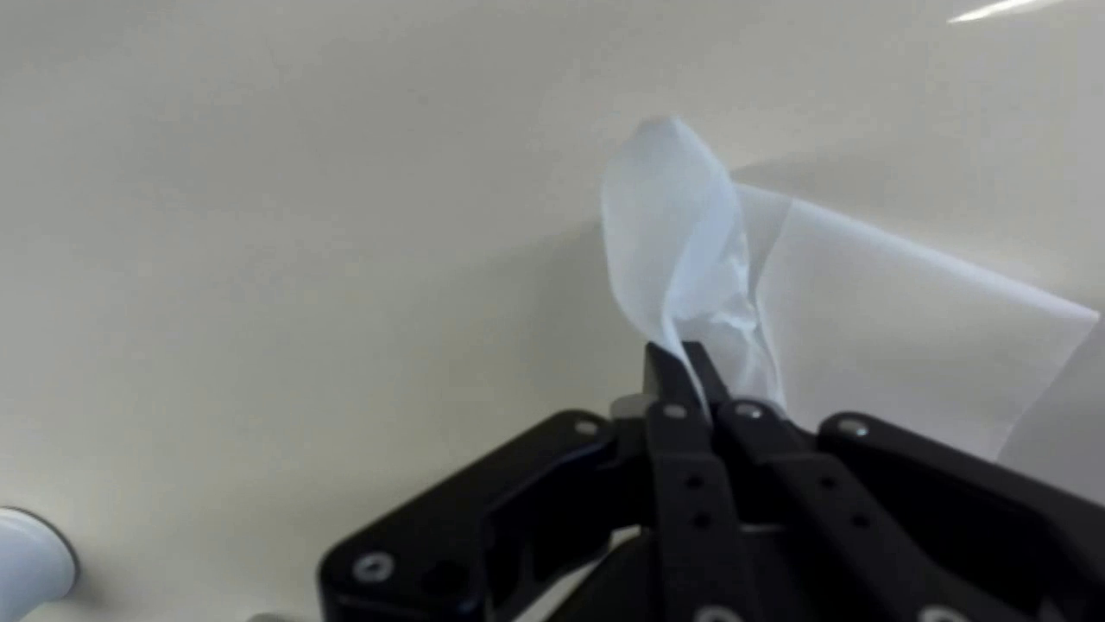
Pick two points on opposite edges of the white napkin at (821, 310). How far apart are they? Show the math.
Real size ≈ 14.1 cm
Endpoints: (603, 209), (1029, 406)
Size in the image = √((1029 - 603)² + (406 - 209)²) = 469 px
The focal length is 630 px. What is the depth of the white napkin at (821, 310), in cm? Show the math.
Distance = focal length × real size / size in the image = 630 × 14.1 / 469 = 18.9 cm
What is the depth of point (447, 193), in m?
0.192
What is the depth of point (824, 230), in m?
0.180
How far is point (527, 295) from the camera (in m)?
0.201
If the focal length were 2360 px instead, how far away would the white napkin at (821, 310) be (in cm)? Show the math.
Distance = focal length × real size / size in the image = 2360 × 14.1 / 469 = 71.0 cm
